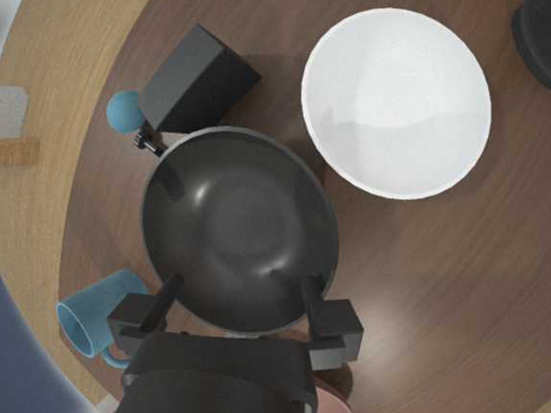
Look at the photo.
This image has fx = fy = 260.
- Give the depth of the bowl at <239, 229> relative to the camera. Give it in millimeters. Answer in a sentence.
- From where the picture was taken, the bowl at <239, 229> is about 227 mm away.
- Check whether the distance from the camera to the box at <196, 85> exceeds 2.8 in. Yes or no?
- yes
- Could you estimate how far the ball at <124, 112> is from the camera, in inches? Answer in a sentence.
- In this image, the depth of the ball at <124, 112> is roughly 7.9 in.
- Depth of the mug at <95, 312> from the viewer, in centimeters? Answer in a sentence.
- The mug at <95, 312> lies at roughly 20.9 cm from the camera.
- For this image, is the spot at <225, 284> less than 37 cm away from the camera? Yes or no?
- yes
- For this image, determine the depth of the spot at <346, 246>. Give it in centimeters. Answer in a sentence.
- The spot at <346, 246> lies at roughly 20.8 cm from the camera.
